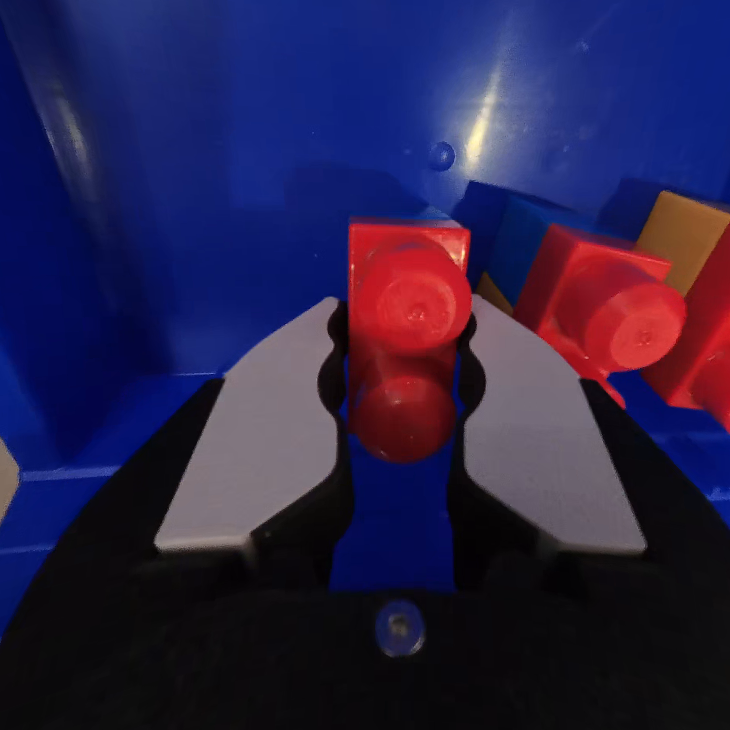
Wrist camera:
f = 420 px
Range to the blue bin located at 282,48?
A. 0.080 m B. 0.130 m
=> B
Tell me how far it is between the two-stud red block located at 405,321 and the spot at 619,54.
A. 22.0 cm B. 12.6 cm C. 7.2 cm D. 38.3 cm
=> B
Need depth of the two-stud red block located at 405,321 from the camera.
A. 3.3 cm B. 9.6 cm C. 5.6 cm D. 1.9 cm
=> B
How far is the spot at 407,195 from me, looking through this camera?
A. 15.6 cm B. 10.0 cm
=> A
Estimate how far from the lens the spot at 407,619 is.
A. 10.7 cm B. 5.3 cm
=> B
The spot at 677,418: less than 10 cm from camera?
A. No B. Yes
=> A
